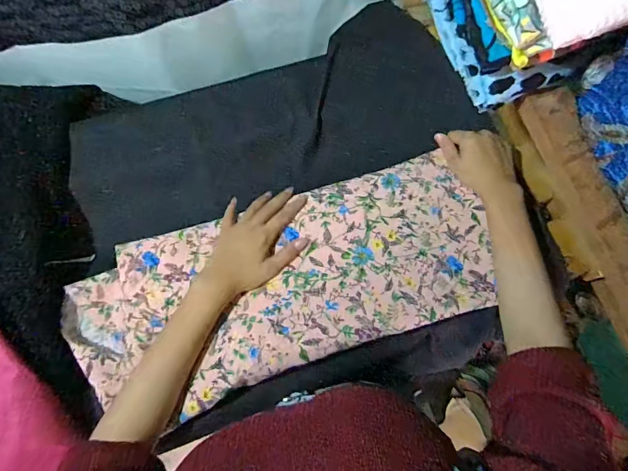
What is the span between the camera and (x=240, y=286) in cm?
46.3

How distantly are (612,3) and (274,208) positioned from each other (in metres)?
0.386

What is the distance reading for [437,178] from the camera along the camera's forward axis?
0.504 m

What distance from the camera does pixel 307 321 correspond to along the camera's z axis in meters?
0.433

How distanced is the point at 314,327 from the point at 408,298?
11.6cm

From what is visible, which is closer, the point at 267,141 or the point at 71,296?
the point at 71,296

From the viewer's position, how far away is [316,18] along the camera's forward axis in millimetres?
751

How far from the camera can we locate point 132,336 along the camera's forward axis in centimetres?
48.2

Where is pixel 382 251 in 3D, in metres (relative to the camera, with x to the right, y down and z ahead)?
(0.086, 0.021, 0.467)

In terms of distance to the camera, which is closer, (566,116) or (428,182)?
(566,116)

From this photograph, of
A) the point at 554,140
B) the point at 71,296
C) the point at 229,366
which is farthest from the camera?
the point at 71,296

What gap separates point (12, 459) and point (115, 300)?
7.14 inches

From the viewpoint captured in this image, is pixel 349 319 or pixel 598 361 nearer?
pixel 349 319

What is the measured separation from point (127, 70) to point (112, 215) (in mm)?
334

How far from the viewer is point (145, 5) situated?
634 millimetres

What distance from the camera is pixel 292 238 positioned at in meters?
0.488

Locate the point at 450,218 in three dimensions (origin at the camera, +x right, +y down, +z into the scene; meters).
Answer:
(0.180, -0.022, 0.486)

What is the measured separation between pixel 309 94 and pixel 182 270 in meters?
0.311

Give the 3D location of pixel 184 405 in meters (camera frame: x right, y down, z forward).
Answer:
(-0.144, 0.190, 0.436)

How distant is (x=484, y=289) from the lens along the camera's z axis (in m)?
0.454

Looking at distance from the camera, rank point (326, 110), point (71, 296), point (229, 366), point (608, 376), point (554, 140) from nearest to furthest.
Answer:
point (554, 140), point (229, 366), point (71, 296), point (326, 110), point (608, 376)

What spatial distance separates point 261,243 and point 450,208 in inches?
9.83

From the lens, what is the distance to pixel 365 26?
61.0 centimetres
